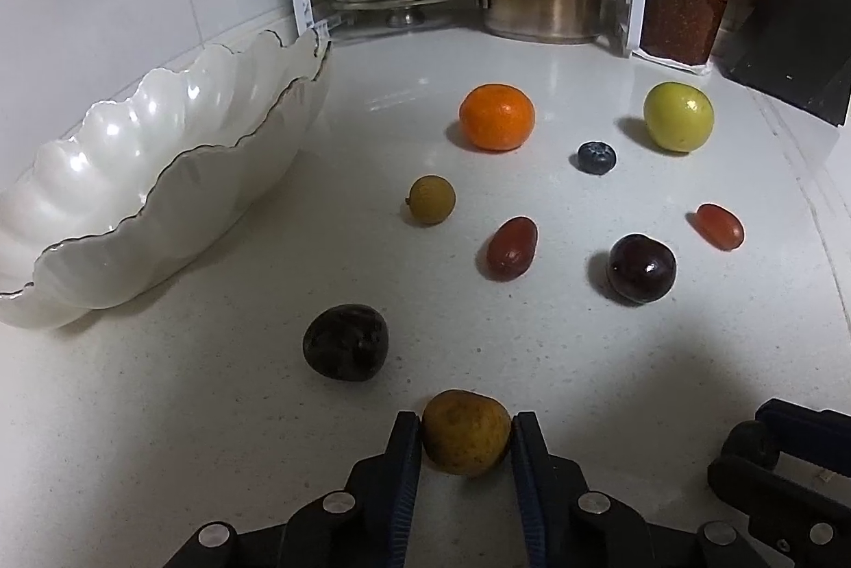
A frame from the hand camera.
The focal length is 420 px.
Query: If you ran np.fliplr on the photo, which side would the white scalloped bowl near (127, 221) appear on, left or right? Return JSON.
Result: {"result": "right"}
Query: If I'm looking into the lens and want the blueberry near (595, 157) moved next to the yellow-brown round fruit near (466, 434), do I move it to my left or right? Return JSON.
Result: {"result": "right"}
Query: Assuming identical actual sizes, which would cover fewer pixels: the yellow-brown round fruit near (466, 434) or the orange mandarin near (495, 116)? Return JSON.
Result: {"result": "the orange mandarin"}
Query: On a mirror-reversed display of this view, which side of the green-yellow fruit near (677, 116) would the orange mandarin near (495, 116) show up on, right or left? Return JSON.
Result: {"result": "right"}
